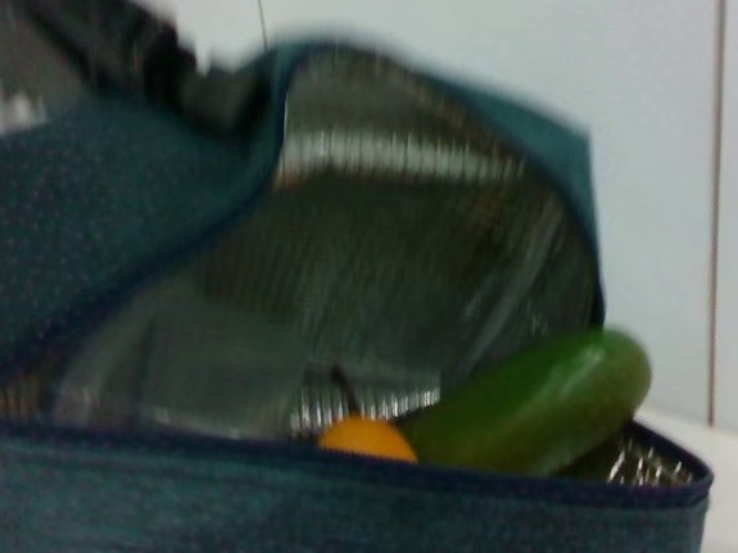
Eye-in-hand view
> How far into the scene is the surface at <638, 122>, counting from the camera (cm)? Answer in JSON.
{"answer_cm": 38.3}
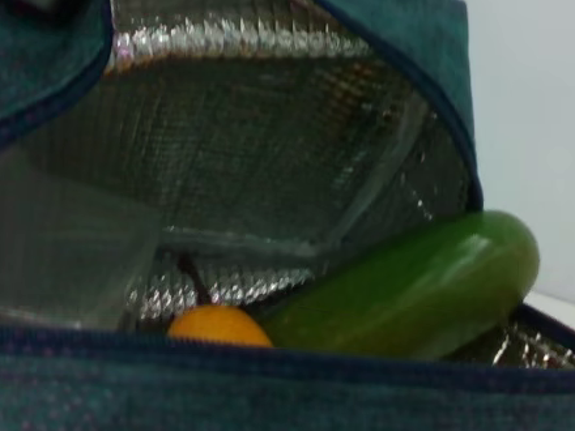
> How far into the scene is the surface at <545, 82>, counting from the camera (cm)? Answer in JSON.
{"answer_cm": 37.9}
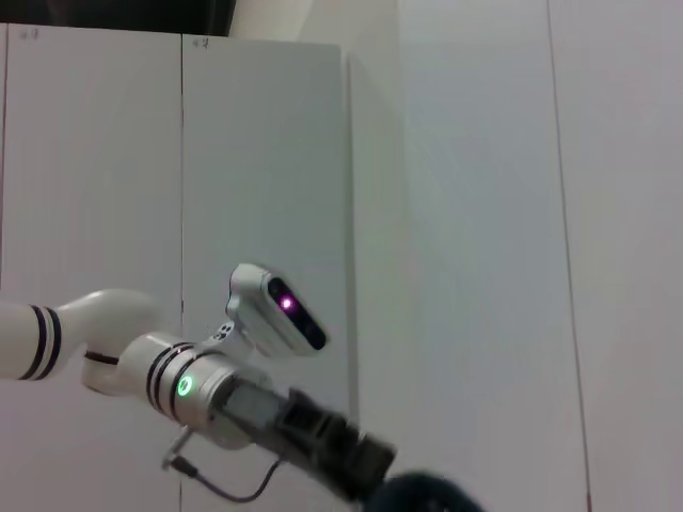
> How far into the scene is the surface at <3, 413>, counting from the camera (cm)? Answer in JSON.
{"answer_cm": 139.0}
